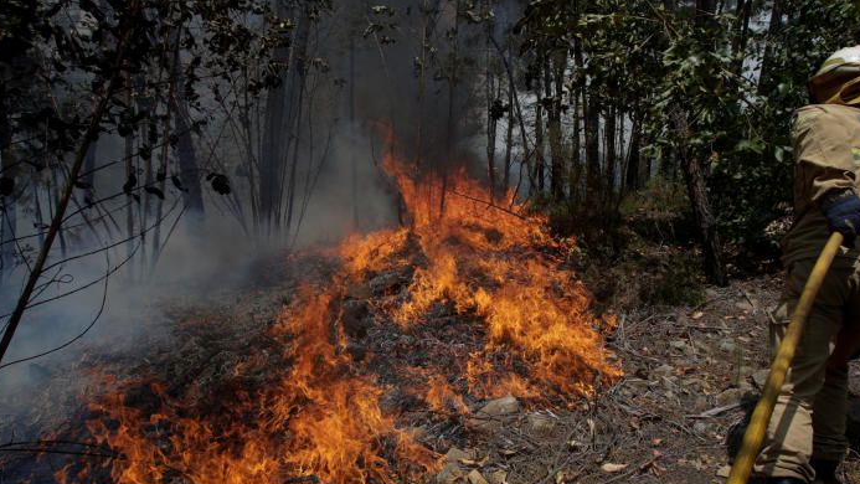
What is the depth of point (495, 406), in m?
3.666
